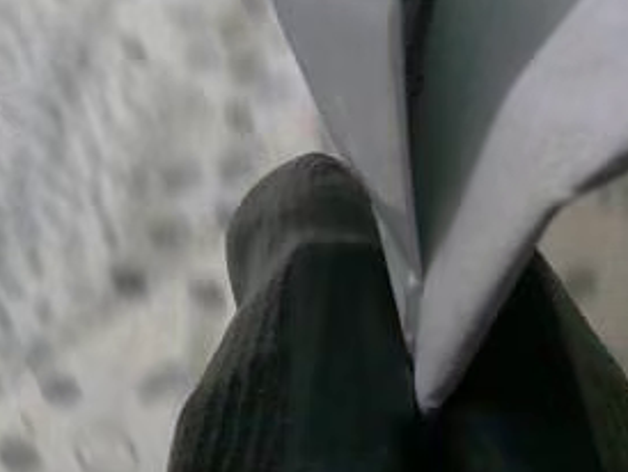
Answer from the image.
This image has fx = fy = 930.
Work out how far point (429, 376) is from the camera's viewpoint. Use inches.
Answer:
Approximately 2.5 in.
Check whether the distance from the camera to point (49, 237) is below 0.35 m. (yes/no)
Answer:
Yes.
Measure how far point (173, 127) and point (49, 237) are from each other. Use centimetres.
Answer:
3.7 cm
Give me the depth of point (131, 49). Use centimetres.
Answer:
22.1 cm.
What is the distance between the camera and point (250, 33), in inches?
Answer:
It's about 8.8 in away.
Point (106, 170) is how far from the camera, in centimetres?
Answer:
Its depth is about 19.3 cm.
